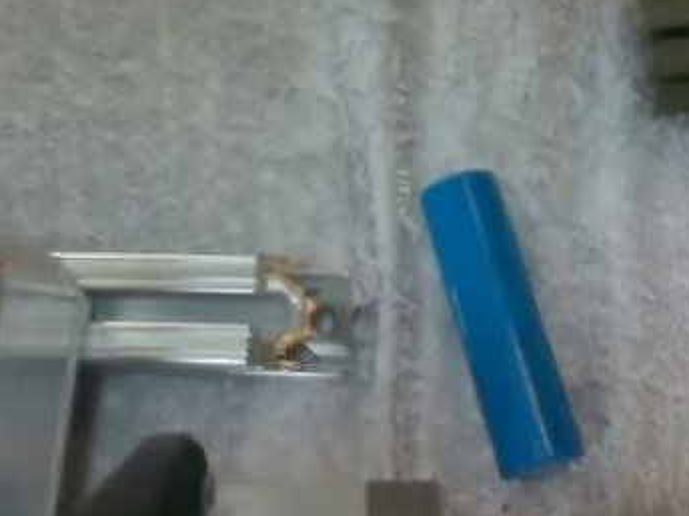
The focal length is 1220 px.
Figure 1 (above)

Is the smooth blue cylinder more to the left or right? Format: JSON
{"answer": "right"}
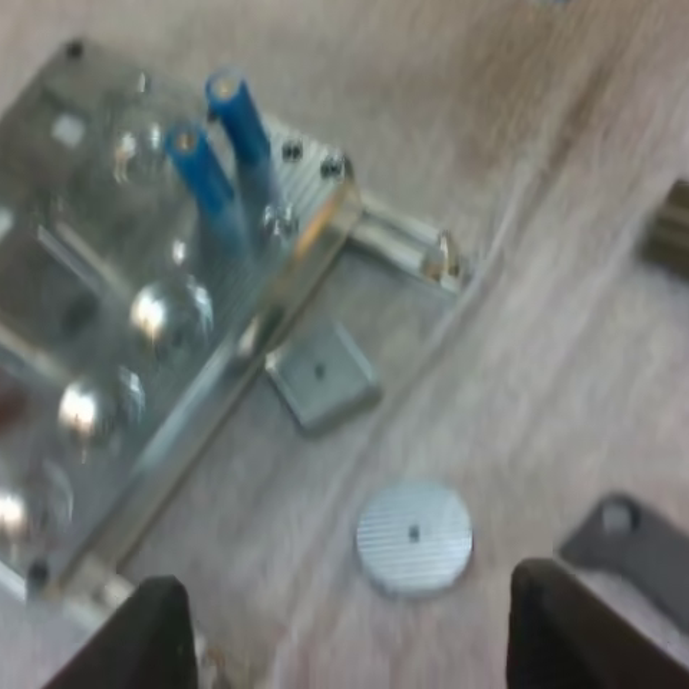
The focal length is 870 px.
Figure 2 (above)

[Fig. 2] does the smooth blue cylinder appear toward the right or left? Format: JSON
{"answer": "left"}
